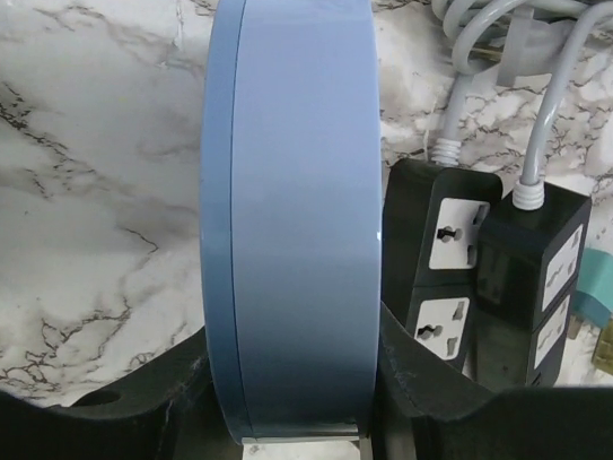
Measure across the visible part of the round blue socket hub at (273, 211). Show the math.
Actual size ≈ 2.7 cm
Opposite edges: (201, 211), (381, 211)
Size in the image = 381 − 201 = 180 px
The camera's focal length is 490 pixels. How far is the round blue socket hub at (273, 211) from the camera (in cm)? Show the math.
Distance from the camera = focal length × actual size ÷ size in the image = 490 × 2.7 ÷ 180 = 7.3 cm
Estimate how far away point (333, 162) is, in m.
0.074
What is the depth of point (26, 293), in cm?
17.1
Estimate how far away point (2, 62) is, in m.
0.150
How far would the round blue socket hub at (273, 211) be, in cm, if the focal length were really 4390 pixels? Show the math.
Distance from the camera = focal length × actual size ÷ size in the image = 4390 × 2.7 ÷ 180 = 65.8 cm
